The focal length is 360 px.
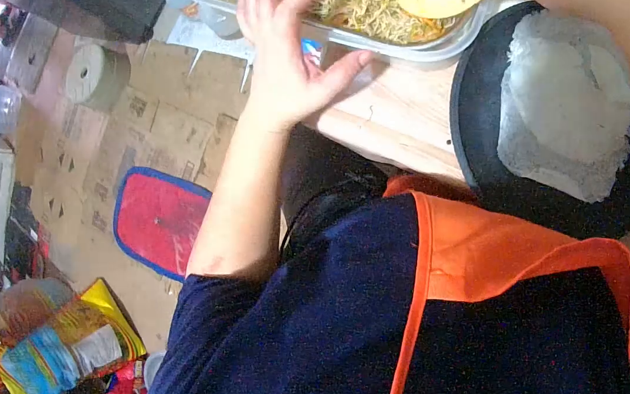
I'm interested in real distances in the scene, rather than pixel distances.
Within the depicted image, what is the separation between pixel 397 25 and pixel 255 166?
0.627 feet

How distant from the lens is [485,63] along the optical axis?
339 mm

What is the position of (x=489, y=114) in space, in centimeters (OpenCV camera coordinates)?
(18.1, -9.0, 34.5)

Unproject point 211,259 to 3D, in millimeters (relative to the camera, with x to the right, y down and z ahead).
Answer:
(-103, 59, 343)

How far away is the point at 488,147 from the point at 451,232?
0.141 meters

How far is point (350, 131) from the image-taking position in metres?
0.390

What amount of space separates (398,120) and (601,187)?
252mm

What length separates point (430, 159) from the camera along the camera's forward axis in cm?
37.4

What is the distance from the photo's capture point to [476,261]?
235 mm

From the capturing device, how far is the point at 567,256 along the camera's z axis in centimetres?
19.6

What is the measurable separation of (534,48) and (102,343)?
4.179 feet

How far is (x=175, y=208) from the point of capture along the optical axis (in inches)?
43.87

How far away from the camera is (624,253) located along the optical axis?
0.577 ft

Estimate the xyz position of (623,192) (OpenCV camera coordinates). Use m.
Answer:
(0.355, -0.009, 0.310)

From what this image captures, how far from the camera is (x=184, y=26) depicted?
1099mm

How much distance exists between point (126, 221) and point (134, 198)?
8.1 centimetres

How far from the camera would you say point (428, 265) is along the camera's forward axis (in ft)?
0.786
